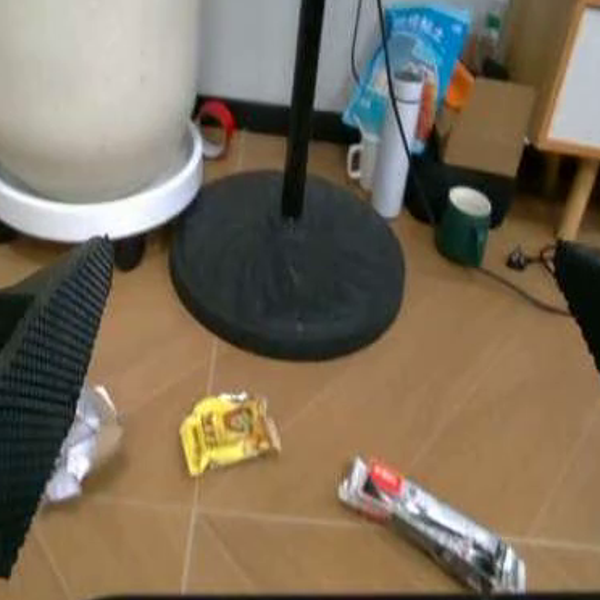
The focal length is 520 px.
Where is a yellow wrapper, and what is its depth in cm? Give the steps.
Pixel: (228, 429)
Opposite edges: (181, 443), (269, 415)
Span in the image = √((269 − 181)² + (443 − 415)²) = 92 px
True span ≈ 11.9 cm
Depth = focal length × true span / span in the image = 520 × 11.9 / 92 = 67.3 cm
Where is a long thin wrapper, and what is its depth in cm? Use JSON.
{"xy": [431, 528], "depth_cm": 60.6}
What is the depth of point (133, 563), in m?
0.57
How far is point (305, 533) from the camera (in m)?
0.62
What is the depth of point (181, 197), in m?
0.93
